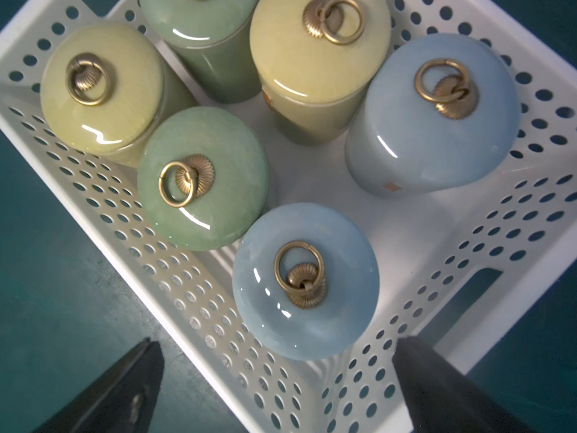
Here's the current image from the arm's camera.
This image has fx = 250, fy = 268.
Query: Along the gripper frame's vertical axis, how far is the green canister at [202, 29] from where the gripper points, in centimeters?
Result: up by 11.4
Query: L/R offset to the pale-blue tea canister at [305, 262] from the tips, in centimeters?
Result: right by 1.5
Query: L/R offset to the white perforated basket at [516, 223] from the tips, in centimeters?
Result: right by 16.8
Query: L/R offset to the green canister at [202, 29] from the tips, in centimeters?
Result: left by 4.5
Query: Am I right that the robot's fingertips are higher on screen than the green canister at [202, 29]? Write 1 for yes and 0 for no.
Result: 0
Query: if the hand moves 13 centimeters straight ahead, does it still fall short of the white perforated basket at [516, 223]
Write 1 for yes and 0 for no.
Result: 0
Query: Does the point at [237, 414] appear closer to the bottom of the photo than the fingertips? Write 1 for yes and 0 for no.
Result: 1
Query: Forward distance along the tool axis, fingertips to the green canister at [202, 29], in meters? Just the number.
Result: 0.123
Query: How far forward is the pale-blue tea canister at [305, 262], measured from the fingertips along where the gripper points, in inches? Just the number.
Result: 1.7
